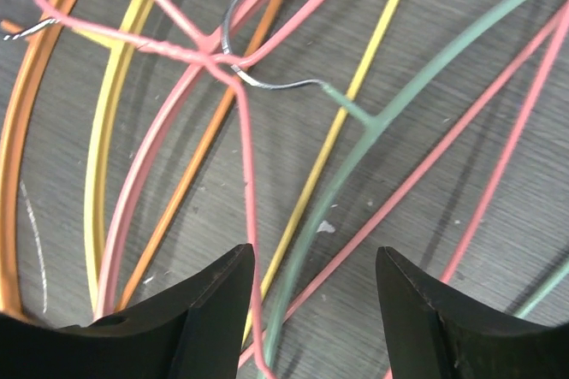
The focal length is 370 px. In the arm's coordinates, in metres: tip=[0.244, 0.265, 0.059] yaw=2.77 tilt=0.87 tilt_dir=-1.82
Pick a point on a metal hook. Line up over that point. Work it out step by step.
Metal hook: pixel (252, 81)
Where the gripper would land: (326, 242)
Error right in the image ≈ -0.038 m
Error up in the image ≈ 0.085 m
Image right, in the arm's axes = (cos(yaw), sin(yaw)) = (cos(2.77), sin(2.77)) = (-0.932, 0.363)
Image up, in the arm's axes = (-sin(yaw), cos(yaw)) = (-0.363, -0.932)
Move = error right × image right + error up × image up = -0.038 × (-0.932, 0.363) + 0.085 × (-0.363, -0.932) = (0.005, -0.093) m
New position = tip + move = (0.244, 0.265) + (0.005, -0.093) = (0.249, 0.172) m
Length of the move = √(0.005² + (-0.093)²) = 0.093 m
Lined up to begin with (within 0.02 m)? 0.093 ≥ 0.02, so no
